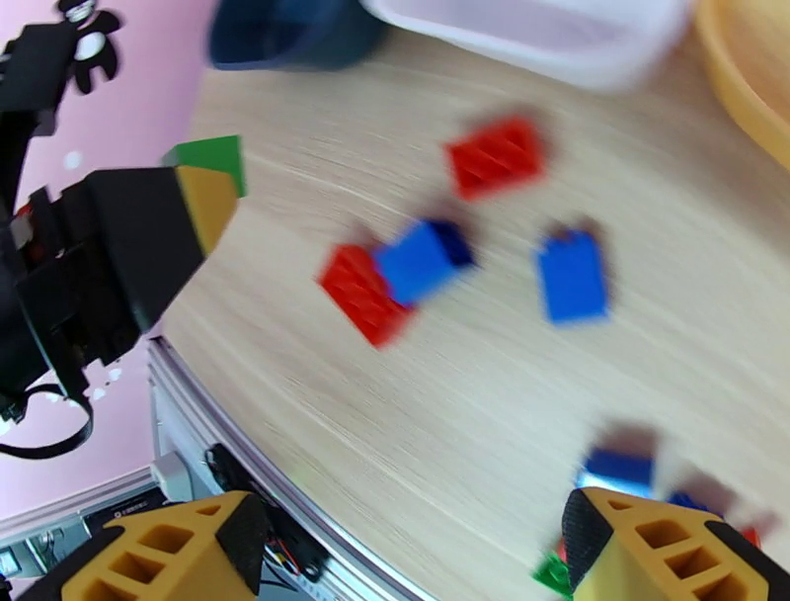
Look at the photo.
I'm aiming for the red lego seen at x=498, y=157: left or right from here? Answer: right
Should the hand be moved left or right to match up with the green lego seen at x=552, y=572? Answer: right
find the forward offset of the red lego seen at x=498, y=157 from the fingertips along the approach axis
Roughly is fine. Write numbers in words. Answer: one hundred forty-nine millimetres
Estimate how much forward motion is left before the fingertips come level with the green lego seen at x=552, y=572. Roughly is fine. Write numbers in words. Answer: fifty-three millimetres
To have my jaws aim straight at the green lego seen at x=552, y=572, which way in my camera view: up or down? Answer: down
